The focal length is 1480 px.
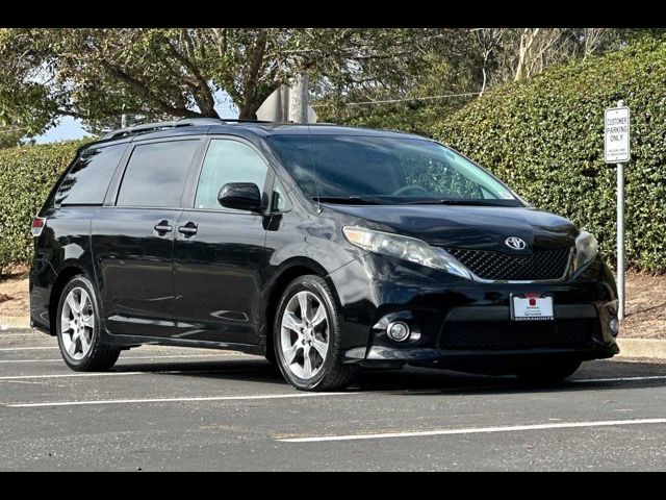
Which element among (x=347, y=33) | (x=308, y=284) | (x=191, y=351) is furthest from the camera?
(x=347, y=33)

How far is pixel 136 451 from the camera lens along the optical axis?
683cm

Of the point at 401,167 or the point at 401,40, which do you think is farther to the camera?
the point at 401,40

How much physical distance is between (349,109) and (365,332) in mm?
30526

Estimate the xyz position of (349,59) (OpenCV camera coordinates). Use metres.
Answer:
(0.29, -3.40, 26.58)

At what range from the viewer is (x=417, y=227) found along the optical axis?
9.10m

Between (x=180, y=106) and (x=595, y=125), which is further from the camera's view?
(x=180, y=106)

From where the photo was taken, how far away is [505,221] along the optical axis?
370 inches

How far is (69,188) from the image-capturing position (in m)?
12.2

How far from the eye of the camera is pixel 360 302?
903 centimetres

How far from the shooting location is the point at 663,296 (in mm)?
15297

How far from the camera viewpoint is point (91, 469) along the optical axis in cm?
631

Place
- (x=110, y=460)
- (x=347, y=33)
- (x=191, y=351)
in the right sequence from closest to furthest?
1. (x=110, y=460)
2. (x=191, y=351)
3. (x=347, y=33)

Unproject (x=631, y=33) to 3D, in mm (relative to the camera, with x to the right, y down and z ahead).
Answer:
(6513, -4717, 32406)

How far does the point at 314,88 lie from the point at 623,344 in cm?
2197

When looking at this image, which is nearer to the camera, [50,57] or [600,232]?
[600,232]

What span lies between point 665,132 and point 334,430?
9.03 meters

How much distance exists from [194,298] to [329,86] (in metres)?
23.2

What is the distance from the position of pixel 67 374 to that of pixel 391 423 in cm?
414

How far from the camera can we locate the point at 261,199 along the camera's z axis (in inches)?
389

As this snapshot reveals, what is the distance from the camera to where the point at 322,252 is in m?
9.26

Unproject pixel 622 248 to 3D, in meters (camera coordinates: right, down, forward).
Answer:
(2.84, -0.02, 14.54)

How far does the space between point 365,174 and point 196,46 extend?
16.6 meters
